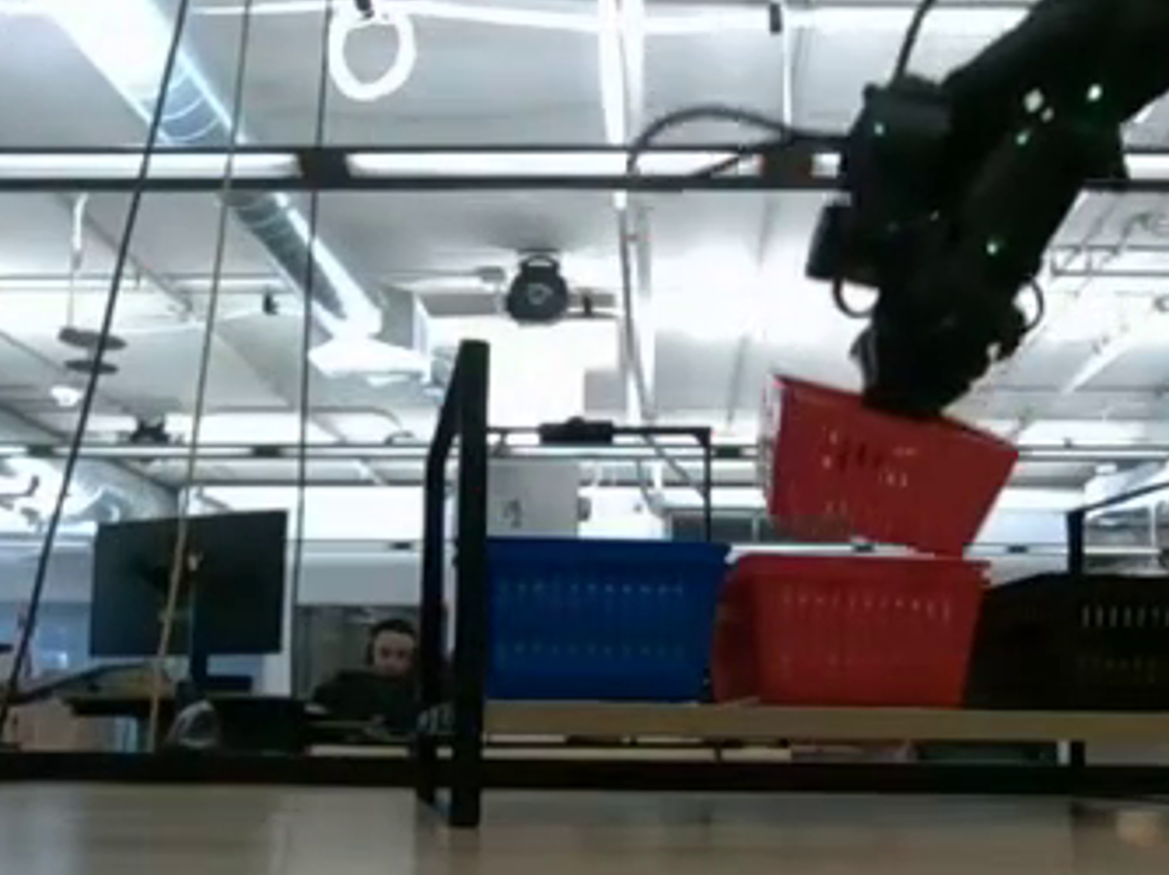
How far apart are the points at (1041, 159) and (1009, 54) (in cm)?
5.5
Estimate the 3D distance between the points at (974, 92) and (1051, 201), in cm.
7.8
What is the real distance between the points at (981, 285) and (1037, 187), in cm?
10.3
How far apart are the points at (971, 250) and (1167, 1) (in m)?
0.14
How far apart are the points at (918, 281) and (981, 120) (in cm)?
16.0
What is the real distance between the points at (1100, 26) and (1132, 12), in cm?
1.5
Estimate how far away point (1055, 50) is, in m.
0.57
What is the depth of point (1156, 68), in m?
0.58
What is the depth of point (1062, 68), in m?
0.57
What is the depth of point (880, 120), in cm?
63.9
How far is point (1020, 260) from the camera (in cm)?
59.1
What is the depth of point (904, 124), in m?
0.63
